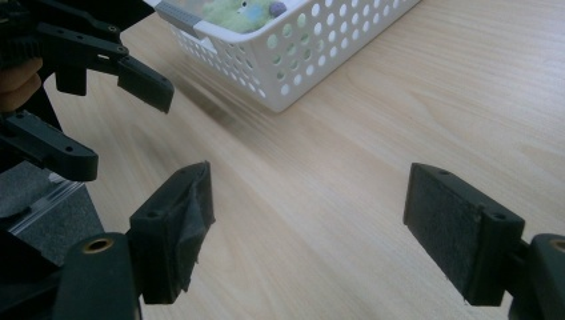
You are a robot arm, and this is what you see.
Along the viewing direction, how far away is the spot at pixel 153,264, in inches? Just the number. 2.6
Distance of the spot at pixel 296,232 relative to the spot at pixel 65,123, in inches? Just the number. 12.8
camera to the spot at pixel 296,232 distance pls
Give it in inches. Just the number. 7.6
i need the depth for the spot at pixel 401,59
Give it in inches. Just the number. 10.5
How far does the spot at pixel 151,116 lie from the point of view of this shot, in inches? Just the number. 12.2
What's the range from the camera to the spot at pixel 65,123, in inches? Just the number. 13.7
Could you tell me how far apart the spot at pixel 195,52 and the spot at pixel 545,266 really are, in inches? Just the number. 13.1
